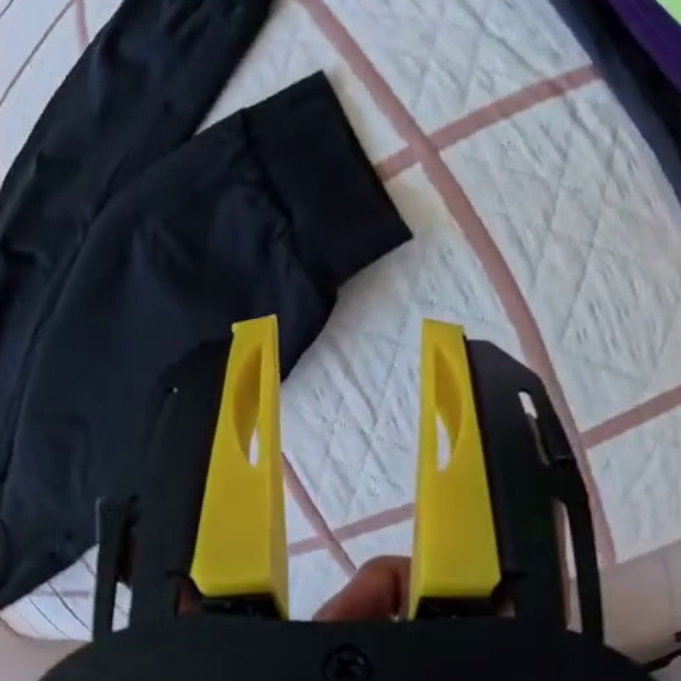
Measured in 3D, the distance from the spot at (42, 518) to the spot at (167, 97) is 516 mm.
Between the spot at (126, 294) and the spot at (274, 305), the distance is 142 mm.
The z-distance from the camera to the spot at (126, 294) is 300 mm.
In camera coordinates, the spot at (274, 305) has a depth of 259 mm.
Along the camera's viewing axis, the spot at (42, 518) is 402 mm out.
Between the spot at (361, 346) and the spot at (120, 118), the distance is 283 mm.
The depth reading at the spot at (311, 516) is 293 mm.
